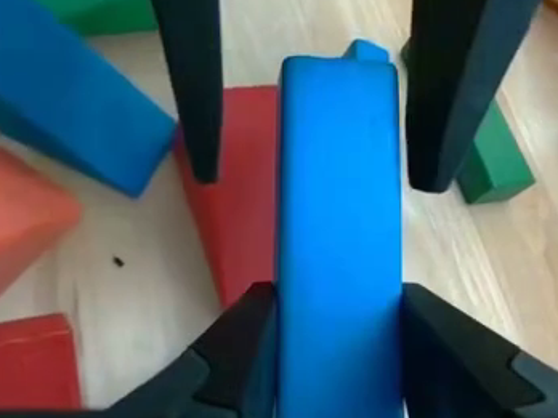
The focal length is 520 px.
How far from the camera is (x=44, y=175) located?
139 millimetres

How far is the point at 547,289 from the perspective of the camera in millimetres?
192

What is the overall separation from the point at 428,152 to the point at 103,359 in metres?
0.090

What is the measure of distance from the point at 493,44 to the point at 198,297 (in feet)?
0.310

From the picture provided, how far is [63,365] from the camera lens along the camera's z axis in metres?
0.104

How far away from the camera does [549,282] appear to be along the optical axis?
0.193 metres

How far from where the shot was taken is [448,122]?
0.100 metres

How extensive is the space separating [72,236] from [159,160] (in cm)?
3.3

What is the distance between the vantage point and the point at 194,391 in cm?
6.2

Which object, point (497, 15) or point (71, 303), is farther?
point (71, 303)

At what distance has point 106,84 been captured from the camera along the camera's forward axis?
0.146m

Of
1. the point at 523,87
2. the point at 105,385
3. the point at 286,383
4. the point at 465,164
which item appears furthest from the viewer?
the point at 523,87

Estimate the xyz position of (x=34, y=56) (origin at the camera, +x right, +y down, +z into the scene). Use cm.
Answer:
(-6.3, -3.9, 13.4)

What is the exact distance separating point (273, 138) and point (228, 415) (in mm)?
98

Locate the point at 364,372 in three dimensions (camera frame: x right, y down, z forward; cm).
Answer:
(1.6, 3.0, 9.5)

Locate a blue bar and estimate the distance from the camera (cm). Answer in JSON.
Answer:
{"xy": [335, 242], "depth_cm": 10.0}

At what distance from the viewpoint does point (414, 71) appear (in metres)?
0.116

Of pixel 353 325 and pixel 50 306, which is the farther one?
pixel 50 306
